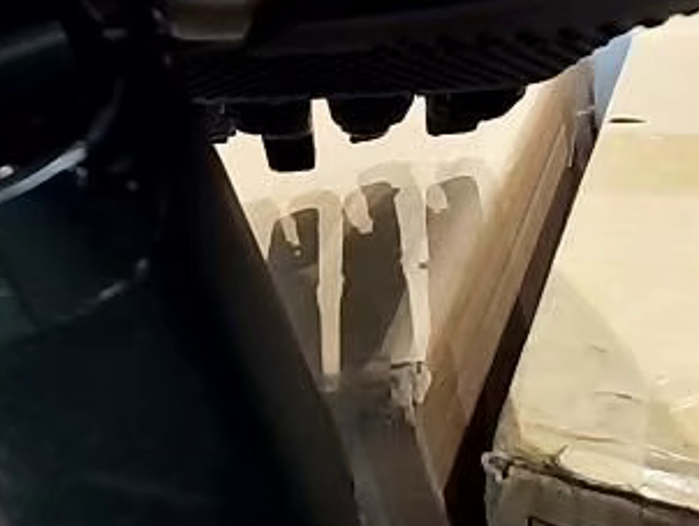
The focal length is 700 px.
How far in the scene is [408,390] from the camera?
0.160 metres

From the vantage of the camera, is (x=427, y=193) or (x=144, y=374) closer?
(x=144, y=374)

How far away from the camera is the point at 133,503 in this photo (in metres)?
0.067

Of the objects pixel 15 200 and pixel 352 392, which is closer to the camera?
pixel 15 200

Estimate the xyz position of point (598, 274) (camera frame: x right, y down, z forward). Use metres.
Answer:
(0.067, 0.003, 0.196)

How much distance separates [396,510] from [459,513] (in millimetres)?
15

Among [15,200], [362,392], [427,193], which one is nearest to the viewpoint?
[15,200]

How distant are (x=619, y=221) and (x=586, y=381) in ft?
0.228

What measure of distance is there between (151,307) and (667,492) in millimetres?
116

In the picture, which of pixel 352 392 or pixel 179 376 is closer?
pixel 179 376

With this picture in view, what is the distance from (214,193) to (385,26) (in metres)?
0.022

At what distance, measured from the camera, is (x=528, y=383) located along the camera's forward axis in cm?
16.7

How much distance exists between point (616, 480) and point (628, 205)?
0.105 m

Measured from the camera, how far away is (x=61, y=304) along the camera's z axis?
0.059 m

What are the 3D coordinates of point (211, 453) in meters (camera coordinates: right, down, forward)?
(-0.014, 0.019, 0.069)

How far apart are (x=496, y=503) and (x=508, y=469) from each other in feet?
0.034

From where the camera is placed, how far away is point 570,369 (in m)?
0.168

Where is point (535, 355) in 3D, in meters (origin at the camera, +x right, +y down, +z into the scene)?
(0.045, 0.023, 0.174)

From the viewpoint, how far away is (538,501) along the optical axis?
151 millimetres

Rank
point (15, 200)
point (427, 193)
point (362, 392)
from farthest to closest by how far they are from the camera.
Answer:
point (427, 193)
point (362, 392)
point (15, 200)

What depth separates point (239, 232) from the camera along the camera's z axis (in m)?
0.071

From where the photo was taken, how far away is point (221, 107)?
0.087 m

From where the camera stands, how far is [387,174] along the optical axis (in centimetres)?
25.1
